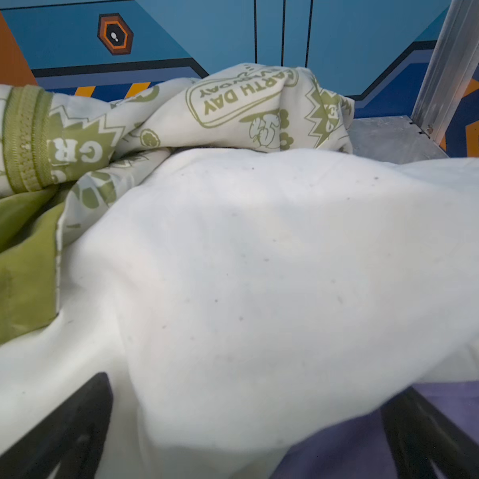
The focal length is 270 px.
To spot the cream green-printed cloth near 12,165 near the end of an edge-to-edge sweep of the photo, should the sweep begin at the left or right edge? Answer: right
Suppose two copies of the cream green-printed cloth near 12,165 slid sideways at the same speed in opposite directions. Which way, right or left, is the one that exits the photo last going? Answer: right
